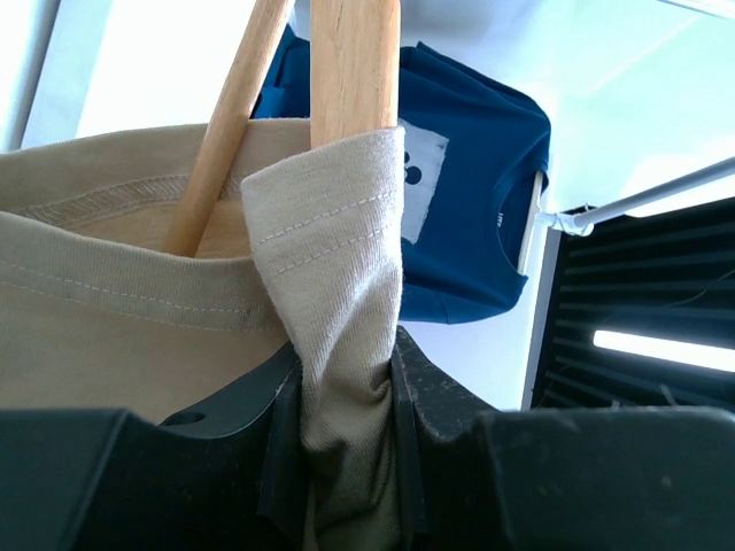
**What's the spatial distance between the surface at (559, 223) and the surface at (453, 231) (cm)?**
About 18.5 cm, straight-line.

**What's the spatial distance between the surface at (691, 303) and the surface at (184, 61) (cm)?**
About 298.9 cm, straight-line.

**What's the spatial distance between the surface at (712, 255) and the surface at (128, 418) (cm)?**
About 308.6 cm, straight-line.

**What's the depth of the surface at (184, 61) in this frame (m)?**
Roughly 0.311 m.

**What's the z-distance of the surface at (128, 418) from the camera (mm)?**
Maybe 34 mm.

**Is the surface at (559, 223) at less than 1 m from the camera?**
Yes

